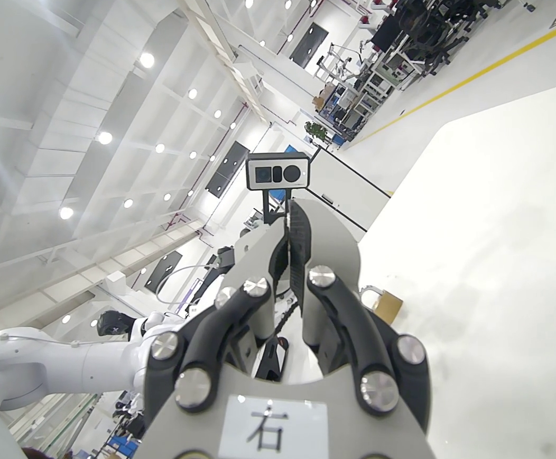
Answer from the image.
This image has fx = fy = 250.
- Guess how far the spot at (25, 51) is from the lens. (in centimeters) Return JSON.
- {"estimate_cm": 214.6}
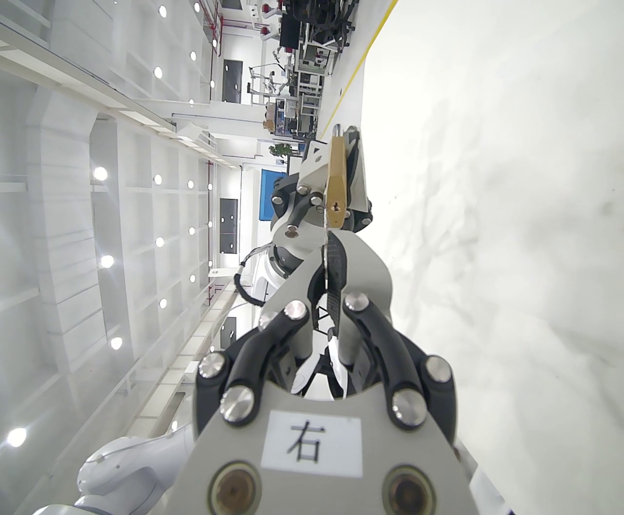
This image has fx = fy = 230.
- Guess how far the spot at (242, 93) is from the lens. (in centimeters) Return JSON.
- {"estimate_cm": 569.4}
